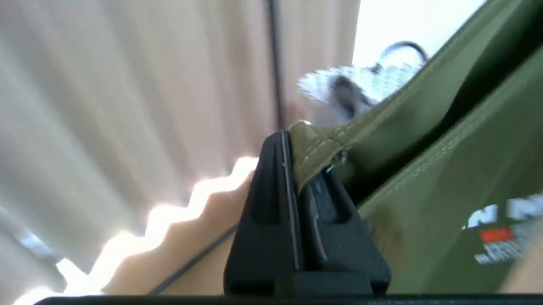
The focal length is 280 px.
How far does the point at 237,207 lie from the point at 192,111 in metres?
0.388

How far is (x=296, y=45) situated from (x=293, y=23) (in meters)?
0.081

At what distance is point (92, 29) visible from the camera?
565 mm

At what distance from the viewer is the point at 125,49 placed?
24.58 inches

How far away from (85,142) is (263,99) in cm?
58.0

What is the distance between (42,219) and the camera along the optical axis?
68.0 cm

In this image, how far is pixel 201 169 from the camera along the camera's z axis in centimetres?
97.6

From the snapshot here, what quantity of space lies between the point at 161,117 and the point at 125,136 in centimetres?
10.6

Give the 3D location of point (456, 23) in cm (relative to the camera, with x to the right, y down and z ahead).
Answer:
(70.0, -48.6, 101.2)

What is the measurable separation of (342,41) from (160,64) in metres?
0.774

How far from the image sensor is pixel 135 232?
882mm

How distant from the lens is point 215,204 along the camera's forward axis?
39.72 inches

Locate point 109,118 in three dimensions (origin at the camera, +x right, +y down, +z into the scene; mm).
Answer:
(-395, -88, 681)

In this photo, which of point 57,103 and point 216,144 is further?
point 216,144

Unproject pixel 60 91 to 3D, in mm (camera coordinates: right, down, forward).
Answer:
(-447, -132, 585)

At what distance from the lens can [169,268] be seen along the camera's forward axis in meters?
0.846

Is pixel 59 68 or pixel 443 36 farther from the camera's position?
pixel 443 36

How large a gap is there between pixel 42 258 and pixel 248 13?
0.881 metres

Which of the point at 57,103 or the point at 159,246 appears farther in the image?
the point at 159,246

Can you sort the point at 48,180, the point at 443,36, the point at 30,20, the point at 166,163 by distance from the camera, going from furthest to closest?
the point at 443,36 > the point at 166,163 > the point at 48,180 > the point at 30,20

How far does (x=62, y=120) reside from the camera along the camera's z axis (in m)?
0.607

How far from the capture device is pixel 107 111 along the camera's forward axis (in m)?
0.669

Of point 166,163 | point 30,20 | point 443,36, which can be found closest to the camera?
point 30,20
